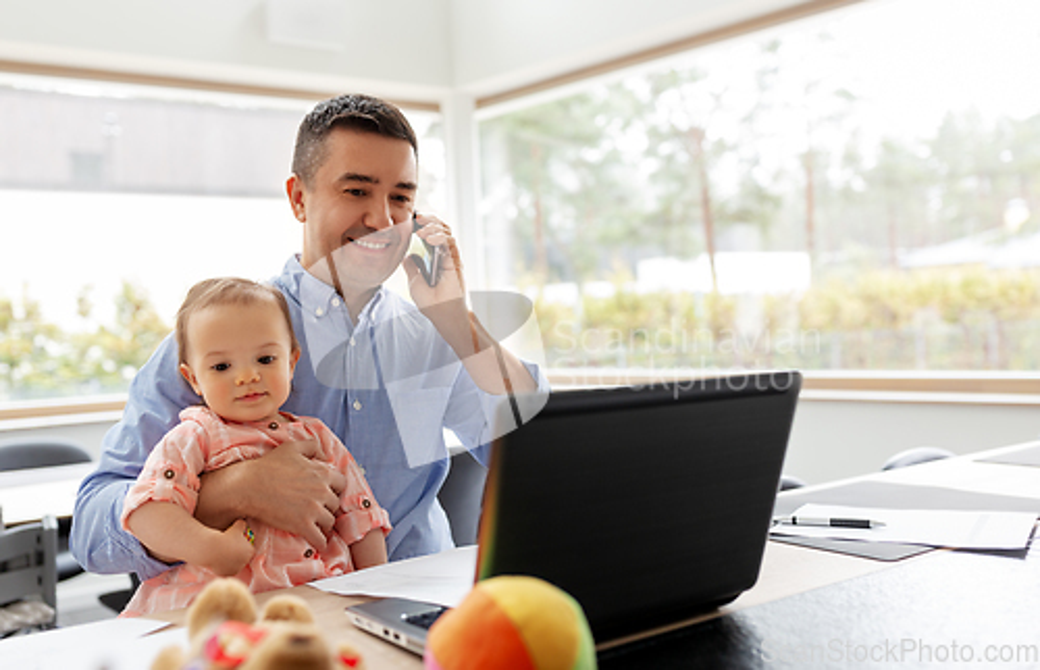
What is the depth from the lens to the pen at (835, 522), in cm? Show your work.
Edge pixels: (773, 520), (883, 523)
Real size parallel to the image plane: about 15.6 cm
Size in the image = sqrt((883 - 773)^2 + (523 - 520)^2) = 110 px
Focal length: about 900 px
Distance from the camera = focal length * real size / size in the image = 900 * 15.6 / 110 = 127.6 cm
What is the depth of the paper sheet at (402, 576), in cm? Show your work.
Edge pixels: (307, 585), (477, 548)
Real size parallel to the image plane: about 20.3 cm
Size in the image = sqrt((477 - 307)^2 + (585 - 548)^2) = 174 px
Distance from the camera = focal length * real size / size in the image = 900 * 20.3 / 174 = 105.0 cm
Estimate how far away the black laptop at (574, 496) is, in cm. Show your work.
Edge pixels: (350, 609), (760, 569)
Real size parallel to the image plane: about 35.6 cm
Size in the image = sqrt((760 - 350)^2 + (609 - 569)^2) = 412 px
Distance from the camera = focal length * real size / size in the image = 900 * 35.6 / 412 = 77.8 cm
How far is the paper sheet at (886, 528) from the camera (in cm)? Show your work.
Edge pixels: (779, 522), (1033, 532)
Real size parallel to the image plane: about 35.0 cm
Size in the image = sqrt((1033 - 779)^2 + (532 - 522)^2) = 254 px
Distance from the camera = focal length * real size / size in the image = 900 * 35.0 / 254 = 124.0 cm
